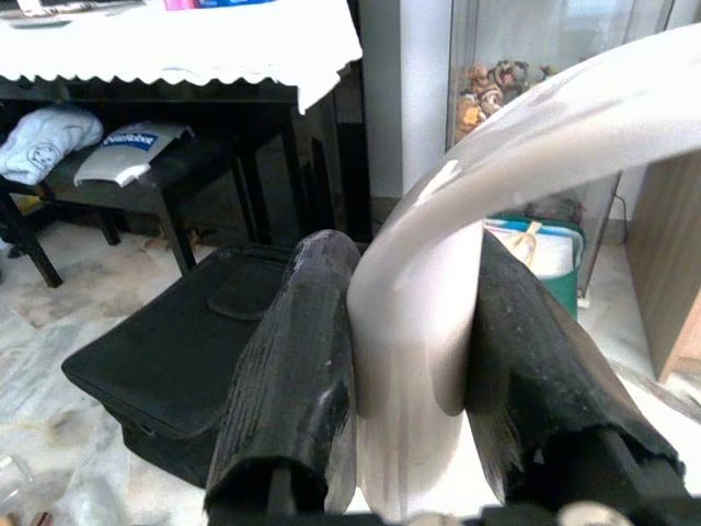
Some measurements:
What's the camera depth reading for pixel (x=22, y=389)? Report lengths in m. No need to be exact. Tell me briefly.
Looks like 1.09 m.

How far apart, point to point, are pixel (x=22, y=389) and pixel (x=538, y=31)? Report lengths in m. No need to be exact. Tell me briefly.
Roughly 1.50 m.

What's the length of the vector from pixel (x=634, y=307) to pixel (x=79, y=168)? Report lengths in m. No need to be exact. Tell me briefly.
Close to 1.34 m.

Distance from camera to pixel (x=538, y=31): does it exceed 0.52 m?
yes

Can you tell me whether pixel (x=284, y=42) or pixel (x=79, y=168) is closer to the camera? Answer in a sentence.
The nearer one is pixel (x=284, y=42).

